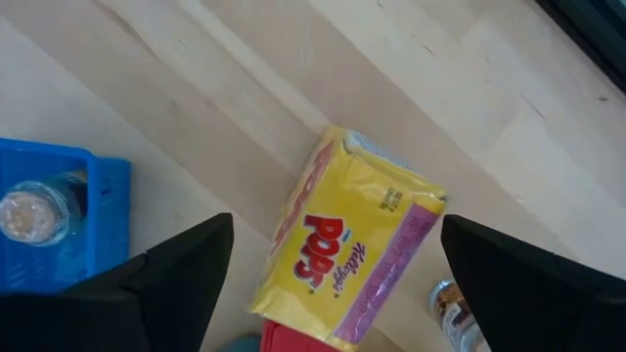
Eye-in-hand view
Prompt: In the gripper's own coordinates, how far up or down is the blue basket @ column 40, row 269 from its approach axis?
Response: Down: 9.3cm

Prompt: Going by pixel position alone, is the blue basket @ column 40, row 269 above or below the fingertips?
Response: Below

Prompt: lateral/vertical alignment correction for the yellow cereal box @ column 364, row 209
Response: Right: 0.6cm, up: 1.0cm

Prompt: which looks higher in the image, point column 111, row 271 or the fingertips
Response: The fingertips

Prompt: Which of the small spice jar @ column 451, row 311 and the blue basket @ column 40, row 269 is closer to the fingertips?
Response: The small spice jar

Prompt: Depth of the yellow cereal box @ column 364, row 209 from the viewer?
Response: 10.2cm

